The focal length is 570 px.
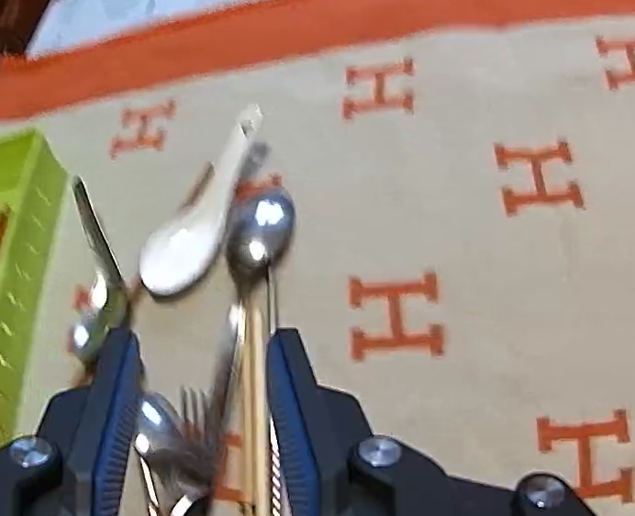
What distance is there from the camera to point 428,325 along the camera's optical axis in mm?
275

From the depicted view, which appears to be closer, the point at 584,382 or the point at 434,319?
the point at 584,382

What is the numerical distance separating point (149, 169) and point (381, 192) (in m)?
0.164

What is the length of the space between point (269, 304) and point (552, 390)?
0.155 metres

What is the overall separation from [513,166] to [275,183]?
14.2cm

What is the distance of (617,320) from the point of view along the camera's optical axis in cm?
24.8

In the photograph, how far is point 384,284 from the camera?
291mm

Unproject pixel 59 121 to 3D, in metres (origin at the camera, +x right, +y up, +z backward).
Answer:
(-0.217, 0.114, -0.428)

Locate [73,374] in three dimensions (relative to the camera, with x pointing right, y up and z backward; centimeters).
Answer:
(-14.4, -7.3, -31.2)

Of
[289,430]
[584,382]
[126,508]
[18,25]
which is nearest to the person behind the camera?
[289,430]

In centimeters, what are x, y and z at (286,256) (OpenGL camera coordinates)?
(-1.7, 0.1, -31.3)

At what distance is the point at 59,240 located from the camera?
365mm

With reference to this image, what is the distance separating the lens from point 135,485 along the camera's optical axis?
271 mm

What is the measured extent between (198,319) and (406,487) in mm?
242

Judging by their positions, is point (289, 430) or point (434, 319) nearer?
point (289, 430)

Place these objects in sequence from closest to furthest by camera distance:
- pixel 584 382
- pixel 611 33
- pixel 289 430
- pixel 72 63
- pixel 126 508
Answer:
pixel 289 430, pixel 584 382, pixel 126 508, pixel 611 33, pixel 72 63

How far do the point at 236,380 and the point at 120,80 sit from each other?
0.281 m

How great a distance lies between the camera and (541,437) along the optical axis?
23.5cm

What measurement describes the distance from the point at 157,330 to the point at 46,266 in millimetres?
110

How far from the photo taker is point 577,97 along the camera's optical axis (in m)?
0.308

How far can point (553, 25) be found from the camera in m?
0.336

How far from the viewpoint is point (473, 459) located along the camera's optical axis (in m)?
0.239

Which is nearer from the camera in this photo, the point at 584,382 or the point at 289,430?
the point at 289,430
